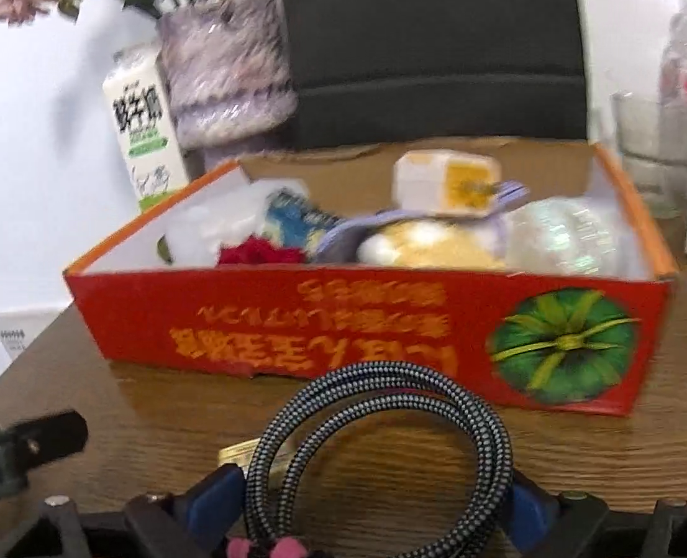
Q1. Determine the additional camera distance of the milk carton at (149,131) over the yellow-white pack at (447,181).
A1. 24.1 centimeters.

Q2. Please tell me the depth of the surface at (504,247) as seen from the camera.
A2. 23.2 centimeters.

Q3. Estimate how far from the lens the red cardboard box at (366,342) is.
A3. 19.8 centimeters.

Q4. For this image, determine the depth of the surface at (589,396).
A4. 17.0 centimeters.

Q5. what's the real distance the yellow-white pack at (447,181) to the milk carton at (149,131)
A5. 38.0 centimeters.

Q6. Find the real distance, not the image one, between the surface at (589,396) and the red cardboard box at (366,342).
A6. 10.0 centimeters.

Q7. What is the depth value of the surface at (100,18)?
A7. 51.2 centimeters.

